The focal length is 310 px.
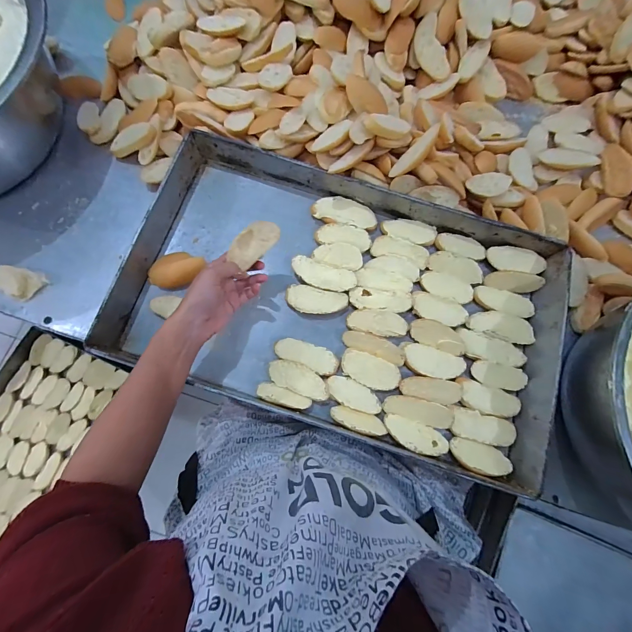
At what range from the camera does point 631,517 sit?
1.308 ft

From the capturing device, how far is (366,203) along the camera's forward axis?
1.675ft

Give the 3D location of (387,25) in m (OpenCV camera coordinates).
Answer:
(0.126, -0.512, 0.536)

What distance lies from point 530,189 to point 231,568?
2.156 feet

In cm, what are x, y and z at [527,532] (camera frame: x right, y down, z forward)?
(41.7, 42.8, 62.1)

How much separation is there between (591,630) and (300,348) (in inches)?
32.42

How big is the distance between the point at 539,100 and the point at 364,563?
32.31 inches

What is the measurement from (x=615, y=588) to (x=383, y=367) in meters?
0.709

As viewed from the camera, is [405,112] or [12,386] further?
[12,386]

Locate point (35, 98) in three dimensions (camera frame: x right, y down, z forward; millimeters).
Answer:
(-442, -342, 470)

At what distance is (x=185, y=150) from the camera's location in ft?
1.577

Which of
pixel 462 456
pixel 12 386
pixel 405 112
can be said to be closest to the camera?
pixel 462 456

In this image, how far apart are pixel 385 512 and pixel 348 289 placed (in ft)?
0.978

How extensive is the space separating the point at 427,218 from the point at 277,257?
255mm

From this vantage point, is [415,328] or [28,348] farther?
[28,348]

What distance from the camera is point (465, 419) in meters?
0.447

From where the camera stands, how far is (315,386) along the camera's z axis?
1.442 ft

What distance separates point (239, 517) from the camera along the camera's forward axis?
214 mm

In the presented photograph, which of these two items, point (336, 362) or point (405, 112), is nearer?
point (336, 362)

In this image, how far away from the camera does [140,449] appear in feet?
1.085

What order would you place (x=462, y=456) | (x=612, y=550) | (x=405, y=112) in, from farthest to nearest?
1. (x=612, y=550)
2. (x=405, y=112)
3. (x=462, y=456)

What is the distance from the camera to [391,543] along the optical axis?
239mm

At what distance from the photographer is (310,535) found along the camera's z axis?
20.2 cm
